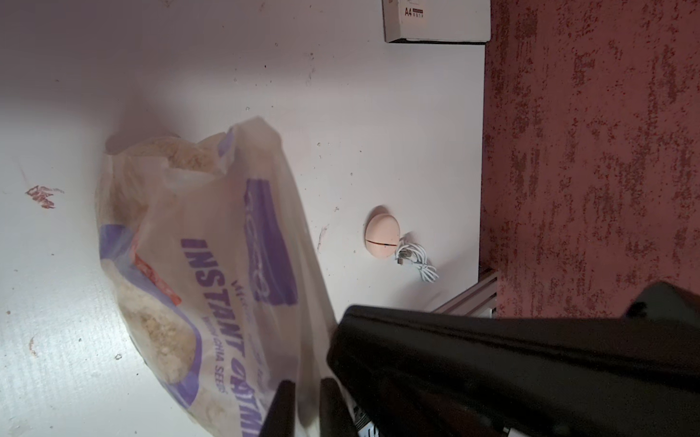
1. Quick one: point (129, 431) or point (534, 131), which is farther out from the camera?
point (534, 131)
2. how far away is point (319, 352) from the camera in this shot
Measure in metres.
0.094
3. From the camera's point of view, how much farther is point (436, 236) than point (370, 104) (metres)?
0.131
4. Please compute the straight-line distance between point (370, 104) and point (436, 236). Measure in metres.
0.222
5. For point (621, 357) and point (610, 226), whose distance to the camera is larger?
point (610, 226)
